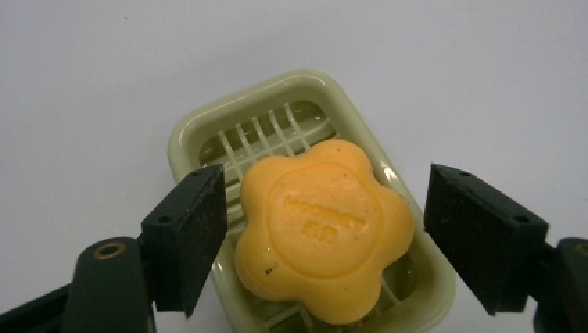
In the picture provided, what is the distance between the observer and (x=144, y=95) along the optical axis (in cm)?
17.5

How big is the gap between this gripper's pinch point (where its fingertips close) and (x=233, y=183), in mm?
48

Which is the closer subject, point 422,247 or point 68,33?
point 422,247

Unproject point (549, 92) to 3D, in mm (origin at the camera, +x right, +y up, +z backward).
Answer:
(152, 44, -177)

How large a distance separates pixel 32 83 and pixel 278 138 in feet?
0.503

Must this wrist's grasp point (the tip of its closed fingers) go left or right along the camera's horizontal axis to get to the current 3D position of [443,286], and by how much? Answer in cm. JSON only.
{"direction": "right", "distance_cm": 4.5}

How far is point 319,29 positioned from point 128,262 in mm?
178

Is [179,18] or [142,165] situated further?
[179,18]

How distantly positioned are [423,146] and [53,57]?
227 mm

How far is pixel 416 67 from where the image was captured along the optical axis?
183mm

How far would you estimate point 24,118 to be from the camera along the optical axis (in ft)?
0.554

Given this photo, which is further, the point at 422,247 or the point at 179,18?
the point at 179,18

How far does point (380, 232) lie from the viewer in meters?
0.096

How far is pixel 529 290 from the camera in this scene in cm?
6.7

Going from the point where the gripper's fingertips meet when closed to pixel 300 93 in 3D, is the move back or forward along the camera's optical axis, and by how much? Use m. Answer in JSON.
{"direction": "forward", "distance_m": 0.033}

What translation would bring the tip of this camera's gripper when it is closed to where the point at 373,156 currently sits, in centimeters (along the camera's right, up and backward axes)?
(2.4, 1.2, -1.5)

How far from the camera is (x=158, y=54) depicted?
0.185 metres

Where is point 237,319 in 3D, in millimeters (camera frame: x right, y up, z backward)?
(-20, -55, -108)

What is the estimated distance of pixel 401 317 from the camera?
0.362 feet

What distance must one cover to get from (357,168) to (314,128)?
50 mm

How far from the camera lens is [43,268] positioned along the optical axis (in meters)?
0.141

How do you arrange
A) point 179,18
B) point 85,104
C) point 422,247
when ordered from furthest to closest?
point 179,18 > point 85,104 > point 422,247

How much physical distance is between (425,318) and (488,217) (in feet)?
0.185

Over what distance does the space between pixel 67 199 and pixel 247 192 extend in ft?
0.396

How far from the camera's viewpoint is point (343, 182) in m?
0.100

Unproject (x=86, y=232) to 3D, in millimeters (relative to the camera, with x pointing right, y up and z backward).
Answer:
(-102, -32, -147)

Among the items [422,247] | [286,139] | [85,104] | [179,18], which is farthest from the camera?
[179,18]
